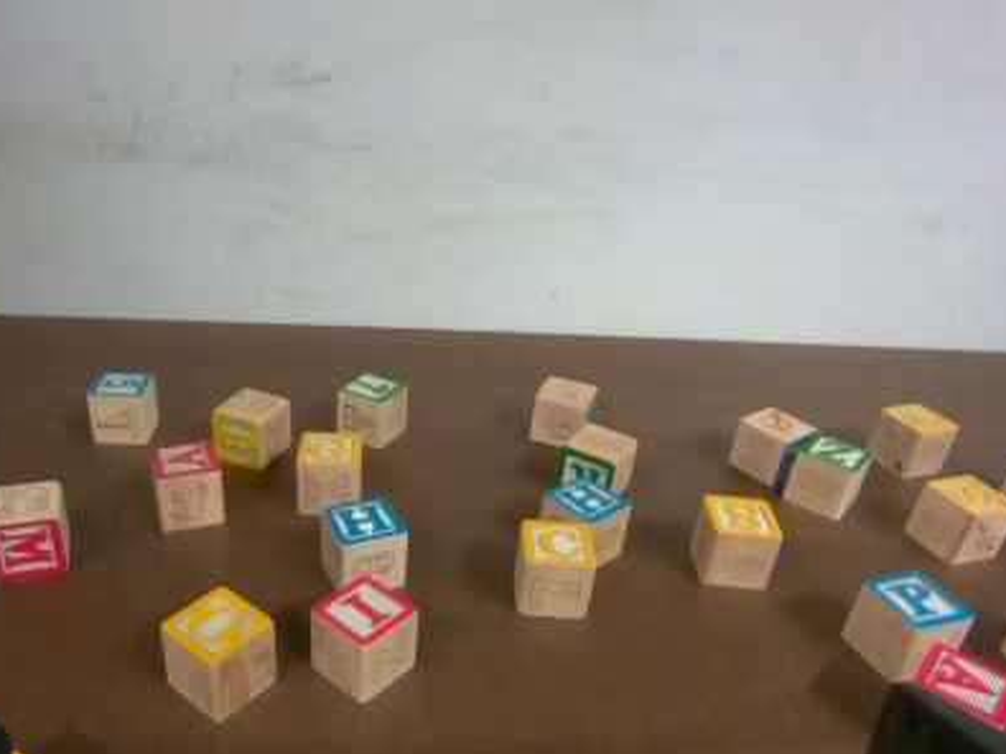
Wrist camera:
Would you mind estimating how wide the cube at (217,633) is (cm)? Digits only. 4.3
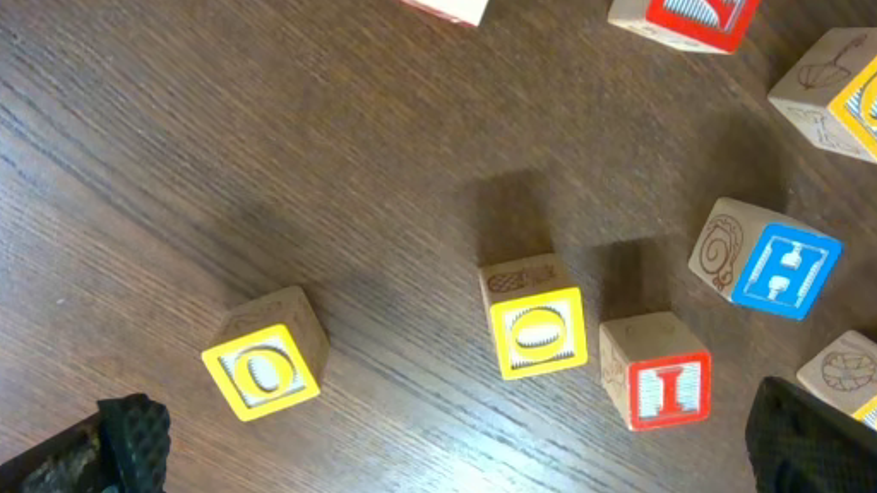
Would you mind estimating how wide the yellow cube at (530,291) is (cm)? Digits only. 3.1
